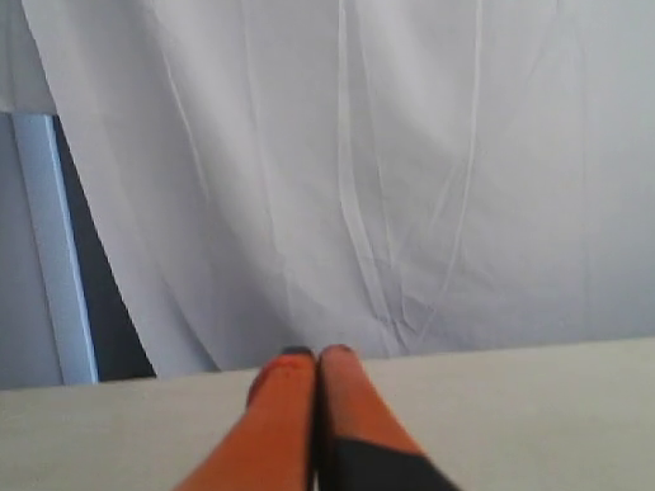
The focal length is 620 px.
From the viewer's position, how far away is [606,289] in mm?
807

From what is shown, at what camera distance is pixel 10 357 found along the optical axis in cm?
95.1

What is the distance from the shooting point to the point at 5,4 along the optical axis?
0.728 m

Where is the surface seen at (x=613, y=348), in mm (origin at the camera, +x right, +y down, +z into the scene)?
(301, 108, 674)

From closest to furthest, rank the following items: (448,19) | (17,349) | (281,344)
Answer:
(448,19) → (281,344) → (17,349)

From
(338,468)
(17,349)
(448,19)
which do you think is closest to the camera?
(338,468)

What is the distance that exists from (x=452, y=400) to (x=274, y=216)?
31.5cm

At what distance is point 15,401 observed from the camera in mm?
644

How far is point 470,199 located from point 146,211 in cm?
40.5

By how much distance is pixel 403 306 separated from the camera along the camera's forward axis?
2.679ft

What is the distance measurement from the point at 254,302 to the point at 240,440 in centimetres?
73.4

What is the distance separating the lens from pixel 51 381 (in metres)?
1.049

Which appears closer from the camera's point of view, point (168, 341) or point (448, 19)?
point (448, 19)

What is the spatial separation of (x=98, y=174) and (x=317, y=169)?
271 mm

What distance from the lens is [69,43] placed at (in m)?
0.722

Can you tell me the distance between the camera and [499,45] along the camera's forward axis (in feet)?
2.362

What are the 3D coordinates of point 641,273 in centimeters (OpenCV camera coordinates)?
(39.2, 3.4, 79.9)

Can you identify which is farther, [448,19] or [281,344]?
[281,344]

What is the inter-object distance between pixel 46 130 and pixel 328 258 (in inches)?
19.68

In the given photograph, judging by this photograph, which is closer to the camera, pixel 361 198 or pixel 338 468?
pixel 338 468

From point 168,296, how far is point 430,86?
0.430 m

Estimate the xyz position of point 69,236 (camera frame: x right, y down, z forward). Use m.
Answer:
(-0.416, -0.015, 1.002)

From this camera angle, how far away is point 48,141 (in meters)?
0.957
